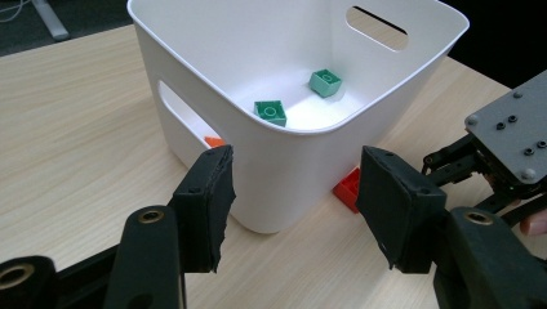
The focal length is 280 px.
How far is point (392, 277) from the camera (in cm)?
24.7
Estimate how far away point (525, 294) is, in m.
0.05
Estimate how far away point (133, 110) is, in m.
0.33
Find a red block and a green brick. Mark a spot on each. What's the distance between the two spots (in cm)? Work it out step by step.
Red block: pixel (346, 189), depth: about 27.2 cm
Green brick: pixel (325, 83), depth: about 36.3 cm
Offset in the image plane: about 12.7 cm
Depth offset = 36.3 - 27.2 = 9.1 cm
Total distance = sqrt(offset in the image plane^2 + depth offset^2) = sqrt(12.7^2 + 9.1^2) = 15.6 cm
